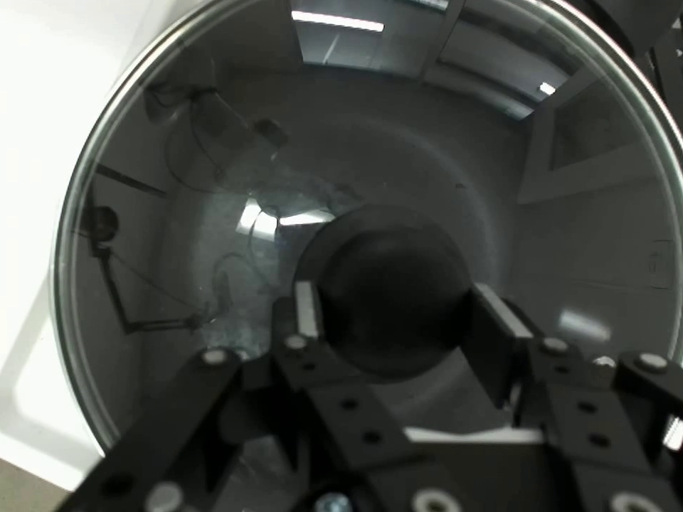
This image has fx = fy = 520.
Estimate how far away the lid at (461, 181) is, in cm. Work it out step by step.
True size ≈ 23.8 cm
Edges: (57, 240), (682, 149)
Apparent size = √((682 − 57)² + (240 − 149)²) = 632 px
Distance = focal length × true size / apparent size = 520 × 23.8 / 632 = 19.6 cm
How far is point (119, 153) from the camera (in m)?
0.21
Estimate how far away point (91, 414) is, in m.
0.21
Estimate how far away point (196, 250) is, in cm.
21.3
